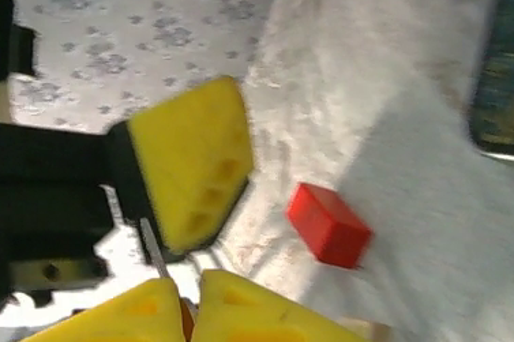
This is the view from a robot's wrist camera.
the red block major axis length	63 mm
